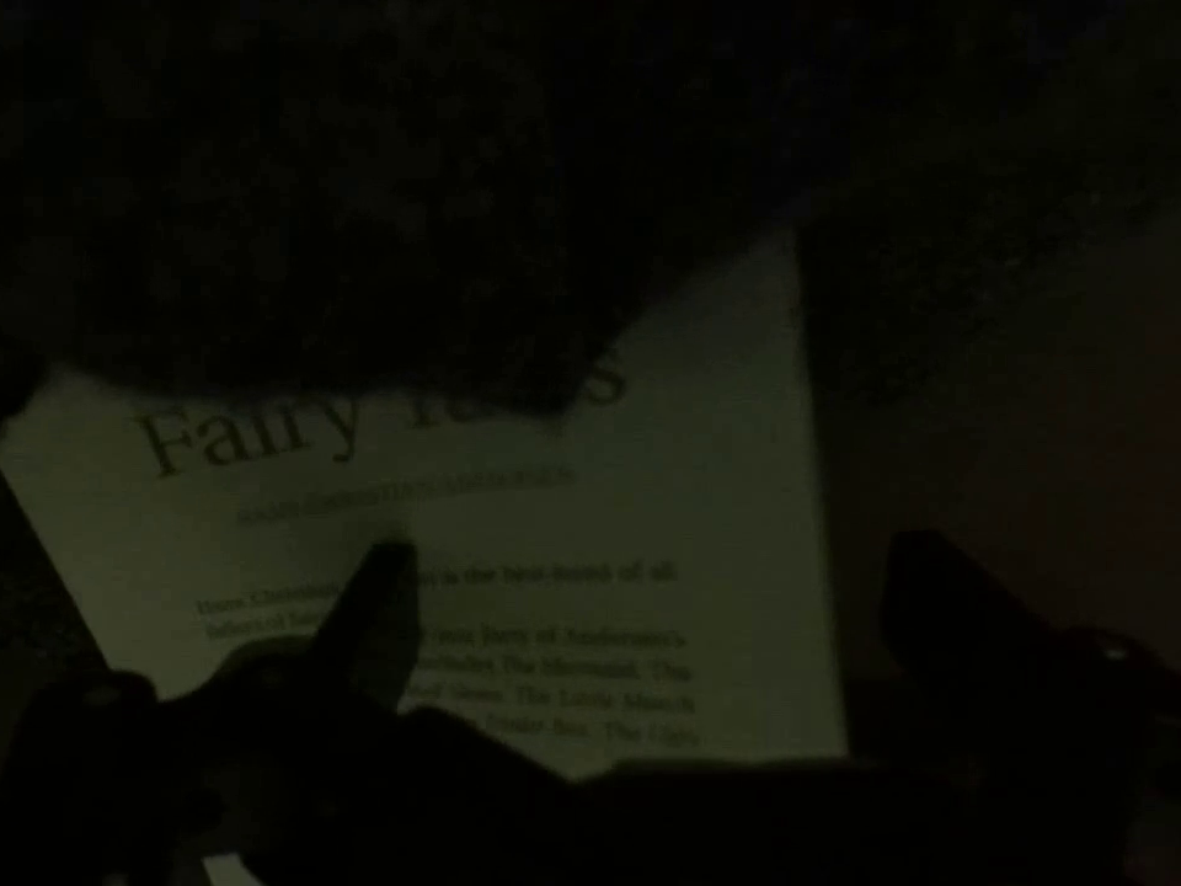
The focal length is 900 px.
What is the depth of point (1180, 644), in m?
0.195
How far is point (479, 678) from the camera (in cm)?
15.4
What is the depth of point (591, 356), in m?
0.121
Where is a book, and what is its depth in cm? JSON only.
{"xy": [615, 527], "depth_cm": 13.4}
